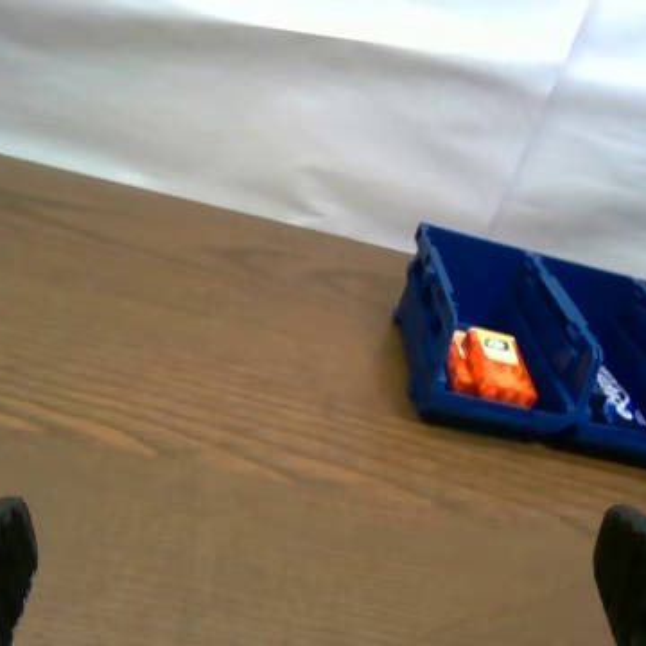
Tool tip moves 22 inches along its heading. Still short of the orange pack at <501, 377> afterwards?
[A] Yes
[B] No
[B] No

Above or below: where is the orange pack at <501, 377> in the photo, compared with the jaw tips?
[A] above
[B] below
[A] above

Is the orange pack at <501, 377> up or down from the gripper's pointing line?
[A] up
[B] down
[B] down

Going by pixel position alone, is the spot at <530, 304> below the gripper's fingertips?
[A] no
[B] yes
[A] no

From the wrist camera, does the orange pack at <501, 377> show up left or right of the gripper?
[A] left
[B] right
[B] right

